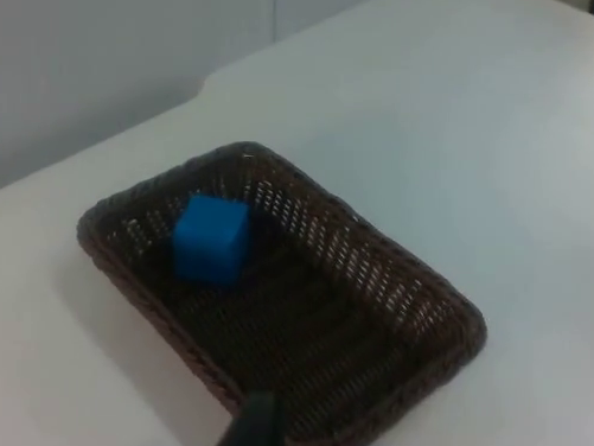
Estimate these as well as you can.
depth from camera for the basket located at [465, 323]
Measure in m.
0.522 meters.
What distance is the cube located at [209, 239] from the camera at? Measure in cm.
56.4 centimeters from the camera.
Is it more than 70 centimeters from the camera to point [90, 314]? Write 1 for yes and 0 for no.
0
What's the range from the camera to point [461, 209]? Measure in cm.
Roughly 70.6 centimeters from the viewpoint.
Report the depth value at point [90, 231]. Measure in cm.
About 56.1 centimeters.
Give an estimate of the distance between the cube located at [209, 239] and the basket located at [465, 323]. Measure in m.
Looks like 0.203 meters.
